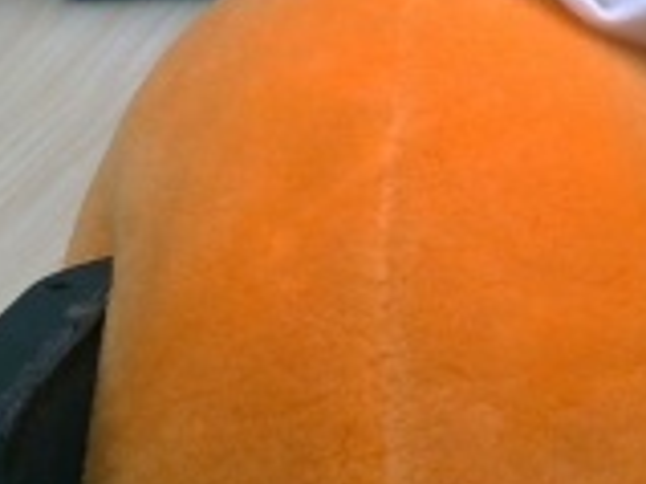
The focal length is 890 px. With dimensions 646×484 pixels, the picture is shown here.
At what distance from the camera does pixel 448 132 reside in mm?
68

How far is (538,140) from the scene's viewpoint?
6.8 cm

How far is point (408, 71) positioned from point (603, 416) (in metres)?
0.031

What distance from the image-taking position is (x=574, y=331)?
0.062 m

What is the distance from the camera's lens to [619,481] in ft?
0.194

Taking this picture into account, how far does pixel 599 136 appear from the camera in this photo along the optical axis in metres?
0.069

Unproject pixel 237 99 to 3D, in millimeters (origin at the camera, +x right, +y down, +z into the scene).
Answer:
(-7, -12, 78)

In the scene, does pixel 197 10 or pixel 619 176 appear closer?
pixel 619 176

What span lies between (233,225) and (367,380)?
1.8cm

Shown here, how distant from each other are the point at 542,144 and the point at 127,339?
3.7cm

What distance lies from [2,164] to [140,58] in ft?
0.211

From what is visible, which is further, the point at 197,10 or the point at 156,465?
the point at 197,10

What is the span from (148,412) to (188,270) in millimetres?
11

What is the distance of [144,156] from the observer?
3.37 inches

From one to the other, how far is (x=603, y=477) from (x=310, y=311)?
0.023 metres

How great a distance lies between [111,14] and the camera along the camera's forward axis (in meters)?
0.341

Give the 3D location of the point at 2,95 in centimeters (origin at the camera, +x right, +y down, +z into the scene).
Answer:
(-10.7, -4.9, 30.6)

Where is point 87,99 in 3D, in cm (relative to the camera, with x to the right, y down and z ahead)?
(-7.7, -4.7, 29.9)

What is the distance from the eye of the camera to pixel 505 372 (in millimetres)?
61

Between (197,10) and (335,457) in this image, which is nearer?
(335,457)

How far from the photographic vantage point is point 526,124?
0.068m
